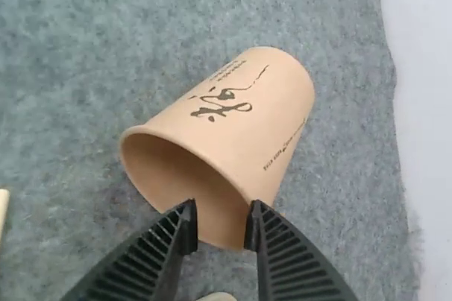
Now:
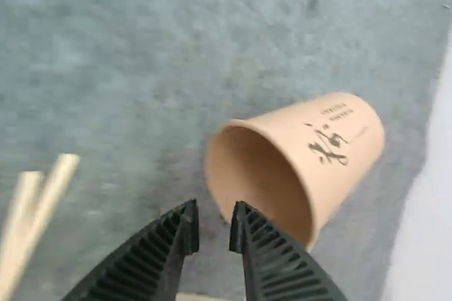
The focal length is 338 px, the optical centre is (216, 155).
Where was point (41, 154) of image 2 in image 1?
out of view
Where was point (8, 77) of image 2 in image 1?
out of view
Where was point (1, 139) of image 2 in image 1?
out of view
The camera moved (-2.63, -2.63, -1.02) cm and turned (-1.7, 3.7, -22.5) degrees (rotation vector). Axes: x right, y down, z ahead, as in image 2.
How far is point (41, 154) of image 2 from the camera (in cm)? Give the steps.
Match in image 1: out of view, so can't triangulate
Depth by eye ~ 15.3 cm
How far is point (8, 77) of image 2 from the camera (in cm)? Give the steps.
Match in image 1: out of view, so can't triangulate
Depth by eye ~ 14.0 cm
